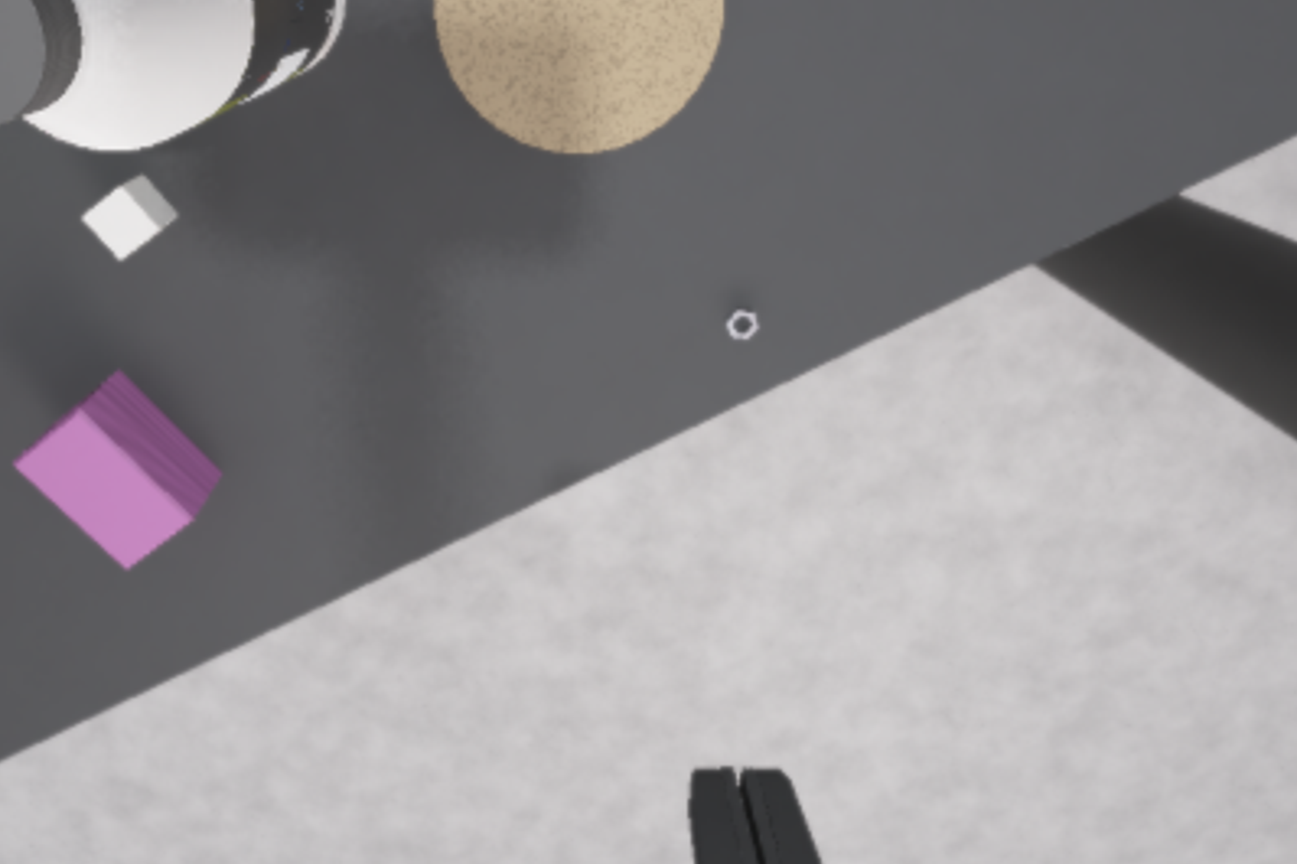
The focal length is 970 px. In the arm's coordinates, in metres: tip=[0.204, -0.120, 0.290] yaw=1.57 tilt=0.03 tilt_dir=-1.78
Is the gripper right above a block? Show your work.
Block: pixel (131, 216)
Where the gripper would land: (617, 227)
Error right in the picture ≈ -0.161 m
Error up in the picture ≈ 0.005 m
Picture right, in the arm's axes = (cos(yaw), sin(yaw)) = (cos(1.57), sin(1.57)) = (0.001, 1.000)
Picture up, in the arm's axes = (-sin(yaw), cos(yaw)) = (-1.000, 0.001)
Move = error right · picture right + error up · picture up = -0.161 · (0.001, 1.000) + 0.005 · (-1.000, 0.001) = (-0.005, -0.161) m
New position = tip + move = (0.204, -0.120) + (-0.005, -0.161) = (0.199, -0.281) m
Distance to move = √((-0.005)² + (-0.161)²) = 0.161 m
Lined up (within 0.02 m)? 0.161 ≥ 0.02, so no
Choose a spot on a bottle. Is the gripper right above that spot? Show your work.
Bottle: pixel (102, 8)
Where the gripper would land: (617, 227)
Error right in the picture ≈ -0.104 m
Error up in the picture ≈ 0.079 m
Picture right, in the arm's axes = (cos(yaw), sin(yaw)) = (cos(1.57), sin(1.57)) = (0.001, 1.000)
Picture up, in the arm's axes = (-sin(yaw), cos(yaw)) = (-1.000, 0.001)
Move = error right · picture right + error up · picture up = -0.104 · (0.001, 1.000) + 0.079 · (-1.000, 0.001) = (-0.079, -0.104) m
New position = tip + move = (0.204, -0.120) + (-0.079, -0.104) = (0.125, -0.224) m
Distance to move = √((-0.079)² + (-0.104)²) = 0.131 m
Lined up (within 0.02 m)? 0.131 ≥ 0.02, so no
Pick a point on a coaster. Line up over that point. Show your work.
Coaster: pixel (578, 1)
Where the gripper would land: (617, 227)
Error right in the picture ≈ -0.015 m
Error up in the picture ≈ 0.074 m
Picture right, in the arm's axes = (cos(yaw), sin(yaw)) = (cos(1.57), sin(1.57)) = (0.001, 1.000)
Picture up, in the arm's axes = (-sin(yaw), cos(yaw)) = (-1.000, 0.001)
Move = error right · picture right + error up · picture up = -0.015 · (0.001, 1.000) + 0.074 · (-1.000, 0.001) = (-0.074, -0.015) m
New position = tip + move = (0.204, -0.120) + (-0.074, -0.015) = (0.130, -0.135) m
Distance to move = √((-0.074)² + (-0.015)²) = 0.076 m
Lined up already (within 0.02 m)? 0.076 ≥ 0.02, so no
